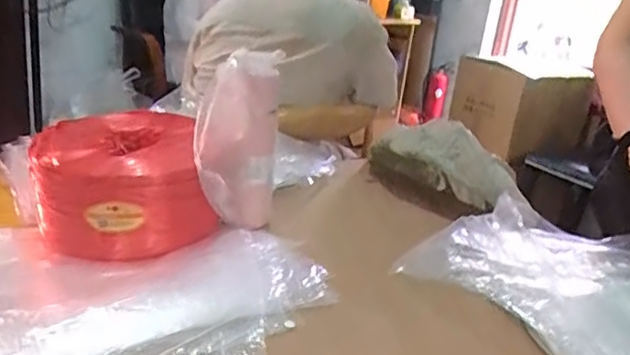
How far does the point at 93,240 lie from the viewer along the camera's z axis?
765 mm

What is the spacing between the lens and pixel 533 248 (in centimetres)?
85.5

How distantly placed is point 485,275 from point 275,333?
0.289 m

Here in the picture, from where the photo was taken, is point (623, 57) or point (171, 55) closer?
point (623, 57)

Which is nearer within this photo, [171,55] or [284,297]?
[284,297]

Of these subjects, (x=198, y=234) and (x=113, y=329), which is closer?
(x=113, y=329)

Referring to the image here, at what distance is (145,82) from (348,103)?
1.171m

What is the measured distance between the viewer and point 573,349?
2.231 ft

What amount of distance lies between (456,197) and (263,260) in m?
0.574

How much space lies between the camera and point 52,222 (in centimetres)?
79.1

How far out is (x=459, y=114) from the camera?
2.555 meters

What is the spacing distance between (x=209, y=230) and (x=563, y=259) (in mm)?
517

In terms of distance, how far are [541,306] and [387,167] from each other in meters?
0.549

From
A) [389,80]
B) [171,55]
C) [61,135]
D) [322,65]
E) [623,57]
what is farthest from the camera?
[171,55]

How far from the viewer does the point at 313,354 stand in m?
0.688

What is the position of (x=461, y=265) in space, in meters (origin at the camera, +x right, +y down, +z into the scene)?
(0.195, 0.118, 0.804)

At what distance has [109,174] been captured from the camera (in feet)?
2.367

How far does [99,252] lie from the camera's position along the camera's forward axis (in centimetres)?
77.5

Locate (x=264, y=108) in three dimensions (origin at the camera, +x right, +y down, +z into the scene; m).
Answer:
(-0.070, -0.096, 0.831)

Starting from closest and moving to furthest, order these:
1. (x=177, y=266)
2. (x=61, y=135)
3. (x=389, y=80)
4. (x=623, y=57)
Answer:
(x=177, y=266) < (x=61, y=135) < (x=623, y=57) < (x=389, y=80)

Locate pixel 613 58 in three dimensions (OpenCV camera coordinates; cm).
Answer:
(48.0, -19.2, 96.4)

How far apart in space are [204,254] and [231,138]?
0.569ft

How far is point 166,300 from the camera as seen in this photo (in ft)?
2.183
